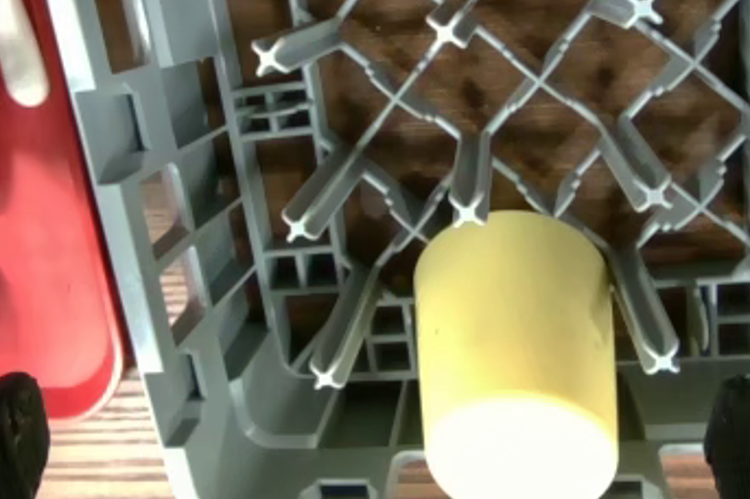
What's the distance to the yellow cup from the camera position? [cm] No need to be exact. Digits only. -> 21
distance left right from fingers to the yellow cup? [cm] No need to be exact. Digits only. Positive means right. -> 4
